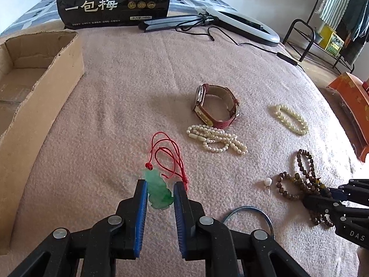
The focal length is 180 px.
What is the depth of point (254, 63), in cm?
30.1
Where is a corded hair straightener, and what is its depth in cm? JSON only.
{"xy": [173, 22], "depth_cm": 31.9}
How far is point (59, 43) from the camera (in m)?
0.19
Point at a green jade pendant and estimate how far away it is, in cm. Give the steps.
Position in the image: (157, 191)
Opposite edges: (153, 169), (163, 209)
Apparent size = sqrt((163 - 153)^2 + (209 - 169)^2) = 41 px
Actual size ≈ 2.8 cm
Depth = focal length * actual size / apparent size = 180 * 2.8 / 41 = 12.3 cm
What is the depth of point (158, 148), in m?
0.17
